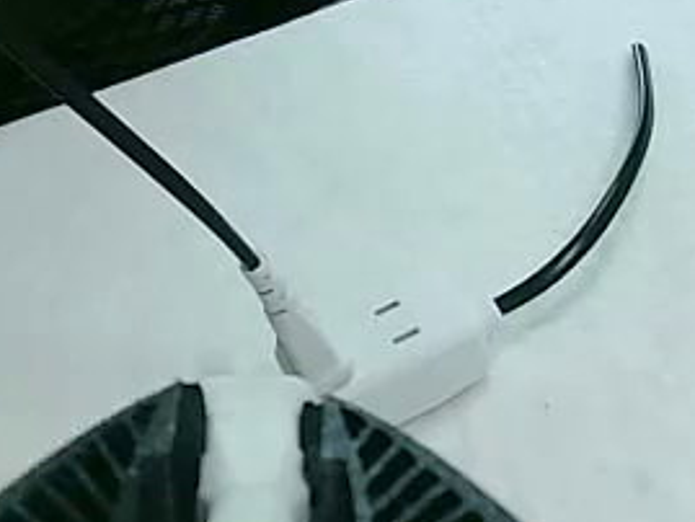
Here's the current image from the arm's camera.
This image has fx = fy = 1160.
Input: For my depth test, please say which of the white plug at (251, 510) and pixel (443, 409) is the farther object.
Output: pixel (443, 409)
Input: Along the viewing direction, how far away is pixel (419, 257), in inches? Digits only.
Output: 13.0
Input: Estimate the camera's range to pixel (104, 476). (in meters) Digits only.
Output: 0.113
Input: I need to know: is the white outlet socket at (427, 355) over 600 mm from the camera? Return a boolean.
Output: false
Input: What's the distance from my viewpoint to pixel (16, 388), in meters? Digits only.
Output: 0.339
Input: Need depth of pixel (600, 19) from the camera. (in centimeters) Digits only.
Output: 38.5
